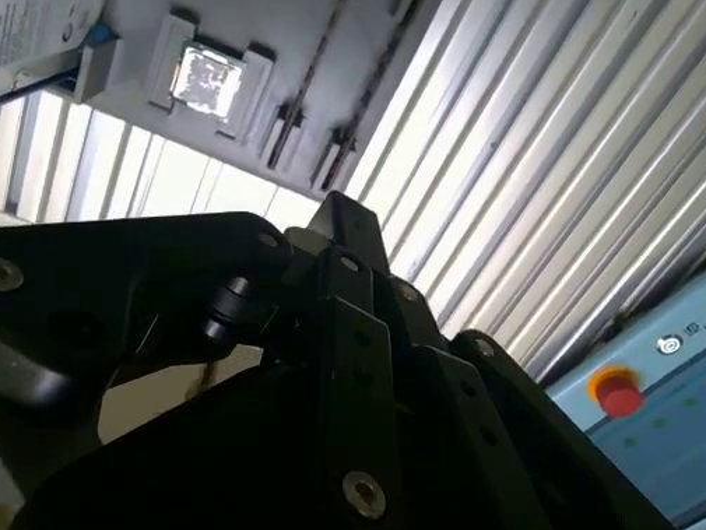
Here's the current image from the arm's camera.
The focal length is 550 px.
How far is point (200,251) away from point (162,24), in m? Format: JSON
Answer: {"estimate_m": 0.251}
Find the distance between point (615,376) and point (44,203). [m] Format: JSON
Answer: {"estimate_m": 0.423}
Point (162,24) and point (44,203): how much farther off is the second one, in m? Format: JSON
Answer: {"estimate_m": 0.073}
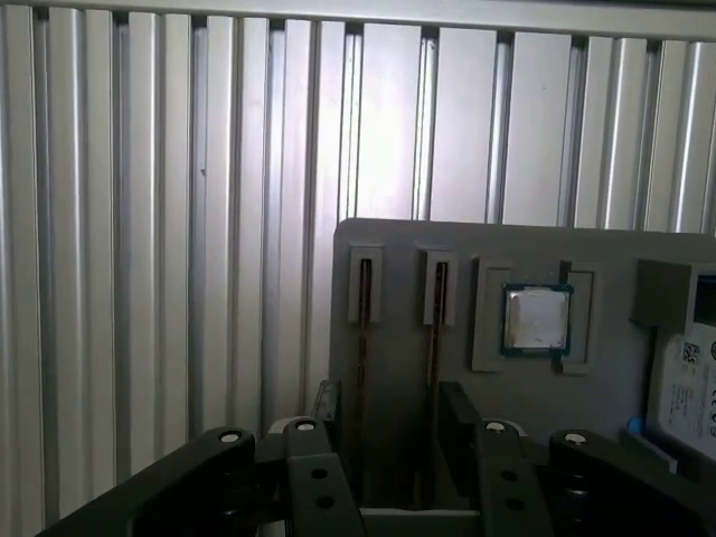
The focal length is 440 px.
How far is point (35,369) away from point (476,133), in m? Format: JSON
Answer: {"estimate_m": 0.271}
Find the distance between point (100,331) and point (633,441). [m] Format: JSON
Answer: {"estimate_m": 0.290}
